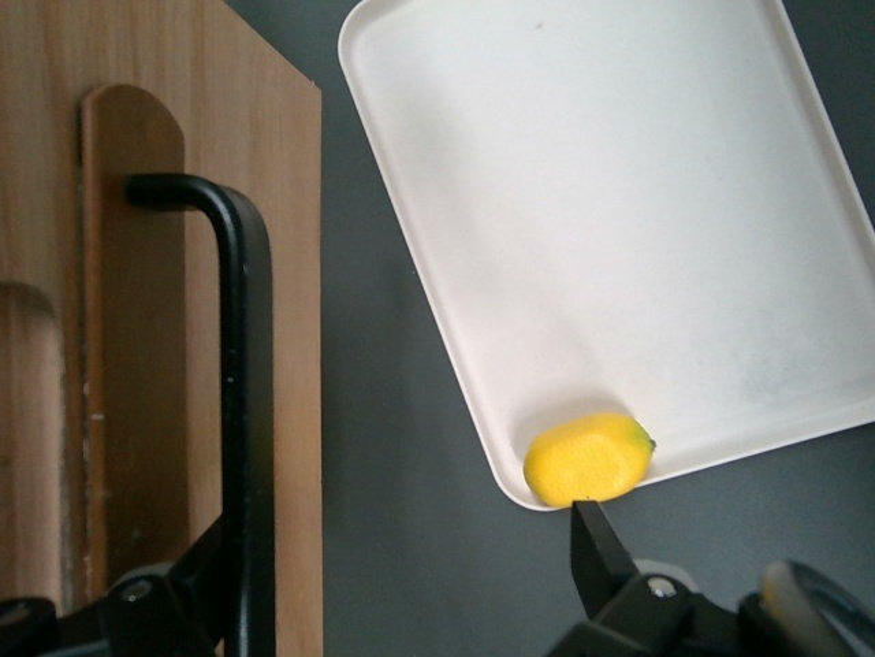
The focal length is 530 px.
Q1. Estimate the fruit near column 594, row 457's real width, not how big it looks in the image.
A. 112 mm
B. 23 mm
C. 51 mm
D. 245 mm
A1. C

